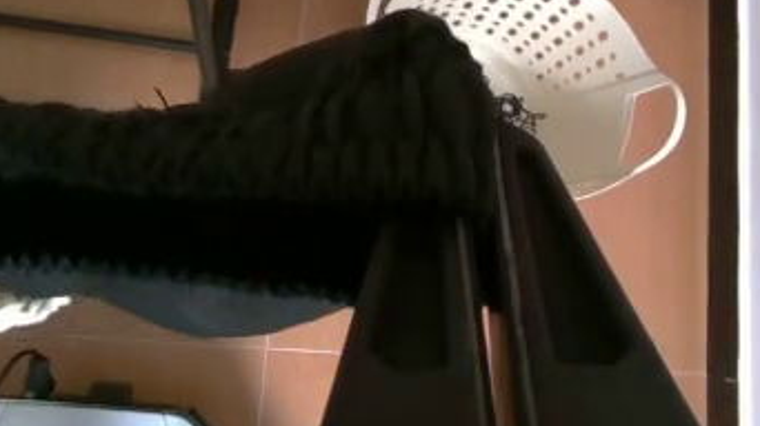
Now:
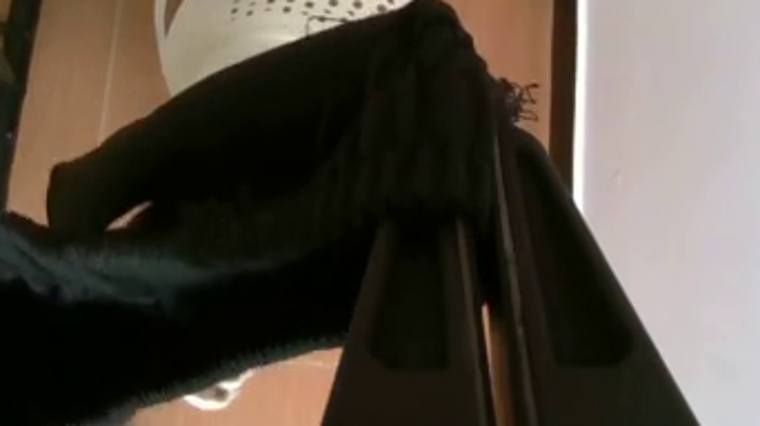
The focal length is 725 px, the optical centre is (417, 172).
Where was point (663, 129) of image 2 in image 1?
out of view
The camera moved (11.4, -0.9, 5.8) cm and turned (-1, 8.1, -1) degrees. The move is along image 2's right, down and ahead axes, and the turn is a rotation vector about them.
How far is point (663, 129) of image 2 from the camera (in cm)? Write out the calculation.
Same point in image 1: out of view, so can't triangulate
Depth ≈ 116.2 cm
